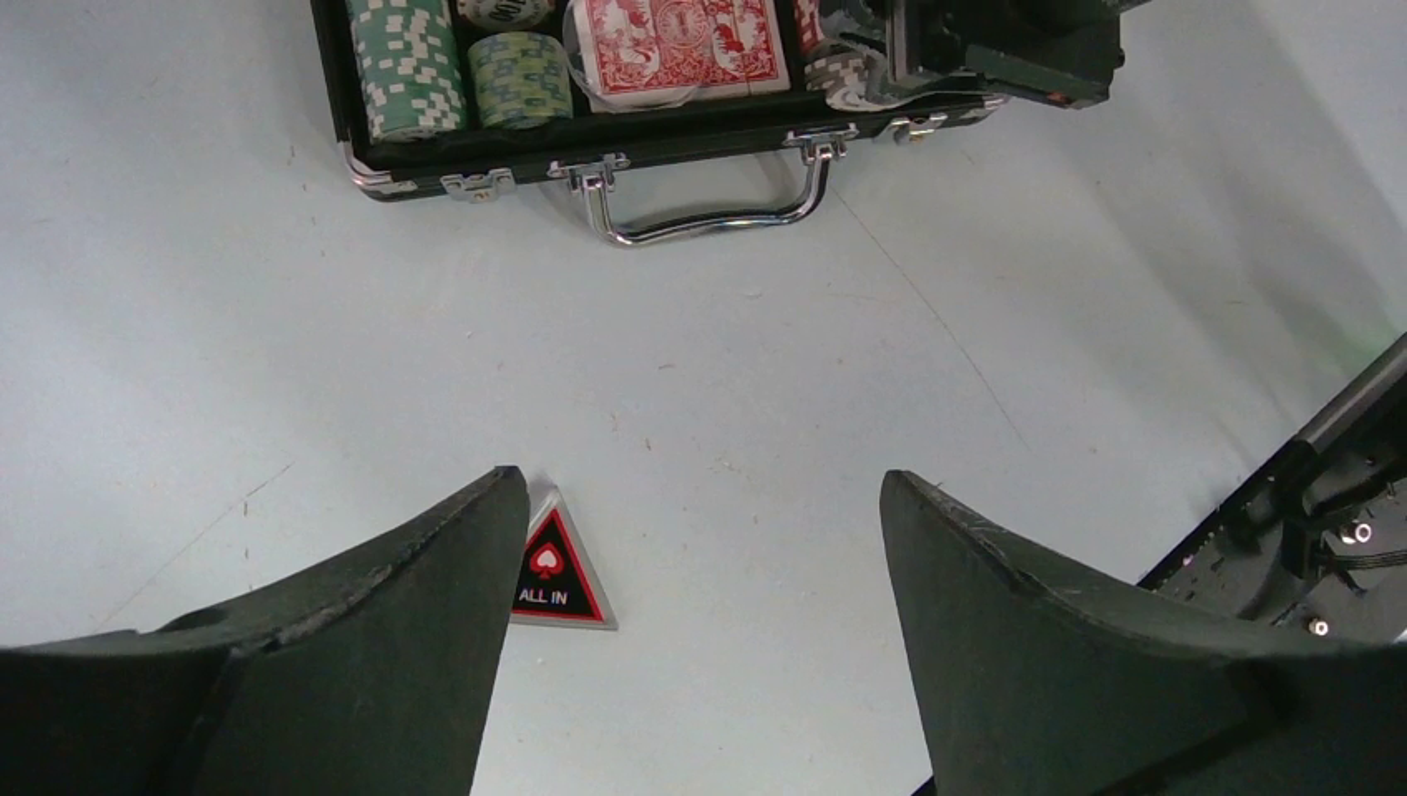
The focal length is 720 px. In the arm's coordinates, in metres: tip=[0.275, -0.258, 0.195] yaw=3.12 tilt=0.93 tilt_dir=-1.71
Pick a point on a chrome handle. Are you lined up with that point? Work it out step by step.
Chrome handle: at (823, 148)
Spot straight below the gripper: (640, 454)
Offset right in the picture: about 0.079 m
Offset up in the picture: about 0.137 m
Picture right, in the arm's axes = (cos(yaw), sin(yaw)) = (cos(3.12), sin(3.12)) = (-1.000, 0.022)
Picture up, in the arm's axes = (-sin(yaw), cos(yaw)) = (-0.022, -1.000)
Move = offset right * picture right + offset up * picture up = 0.079 * (-1.000, 0.022) + 0.137 * (-0.022, -1.000) = (-0.082, -0.135) m
Goal = tip + move = (0.275, -0.258) + (-0.082, -0.135) = (0.193, -0.393) m
Distance to move = sqrt((-0.082)^2 + (-0.135)^2) = 0.158 m
Lined up (within 0.02 m)? 0.158 >= 0.02, so no
